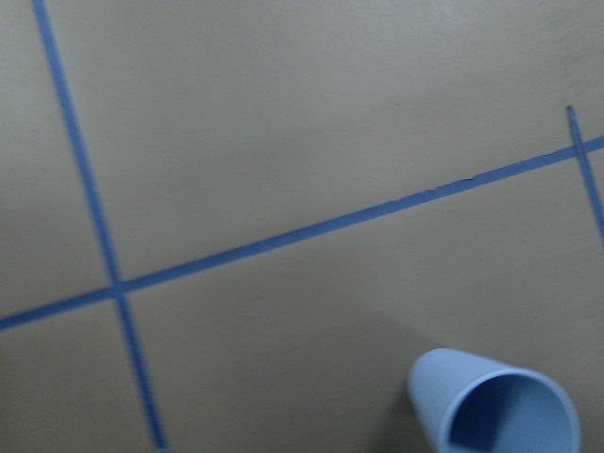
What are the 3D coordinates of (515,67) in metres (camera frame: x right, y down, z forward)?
(0.186, -0.141, 0.383)

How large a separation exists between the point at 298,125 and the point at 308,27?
86 mm

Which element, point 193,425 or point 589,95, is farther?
point 589,95

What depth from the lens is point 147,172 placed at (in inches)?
14.30

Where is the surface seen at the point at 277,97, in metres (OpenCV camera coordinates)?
(-0.021, -0.111, 0.372)

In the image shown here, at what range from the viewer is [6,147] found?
35.9cm

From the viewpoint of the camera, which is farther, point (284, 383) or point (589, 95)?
point (589, 95)

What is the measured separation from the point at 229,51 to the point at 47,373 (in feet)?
0.99

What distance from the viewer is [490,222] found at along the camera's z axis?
1.231 feet

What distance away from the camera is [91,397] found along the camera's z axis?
0.35 meters

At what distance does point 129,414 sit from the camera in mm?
353

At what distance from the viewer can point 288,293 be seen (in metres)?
0.36

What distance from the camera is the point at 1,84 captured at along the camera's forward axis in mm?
361

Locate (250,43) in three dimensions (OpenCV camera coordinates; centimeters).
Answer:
(-4.4, -15.7, 37.3)

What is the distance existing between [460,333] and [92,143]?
1.129 ft

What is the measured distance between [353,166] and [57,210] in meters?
0.25

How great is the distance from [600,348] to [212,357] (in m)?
0.33

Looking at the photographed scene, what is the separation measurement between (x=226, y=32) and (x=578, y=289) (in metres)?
0.37

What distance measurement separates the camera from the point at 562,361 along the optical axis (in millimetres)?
372

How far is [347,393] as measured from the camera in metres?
0.36
